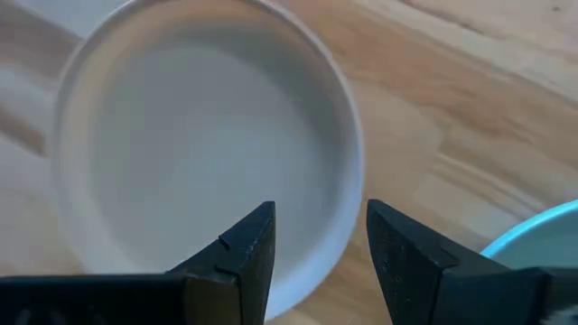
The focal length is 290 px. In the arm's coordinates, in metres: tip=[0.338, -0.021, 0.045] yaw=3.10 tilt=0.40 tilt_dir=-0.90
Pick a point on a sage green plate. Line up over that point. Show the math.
Sage green plate: at (542, 244)
Where the gripper would land: (340, 190)
Gap right in the picture ≈ 0.096 m
Gap up in the picture ≈ -0.021 m
Picture right, in the arm's axes = (cos(yaw), sin(yaw)) = (cos(3.10), sin(3.10)) = (-0.999, 0.042)
Picture up, in the arm's axes = (-sin(yaw), cos(yaw)) = (-0.042, -0.999)
Move = gap right × picture right + gap up × picture up = 0.096 × (-0.999, 0.042) + (-0.021) × (-0.042, -0.999) = (-0.095, 0.025) m
Target = tip + move = (0.338, -0.021) + (-0.095, 0.025) = (0.243, 0.004) m
Length of the move = √((-0.095)² + 0.025²) = 0.098 m
Lined up before moving (within 0.02 m)? 0.098 ≥ 0.02, so no
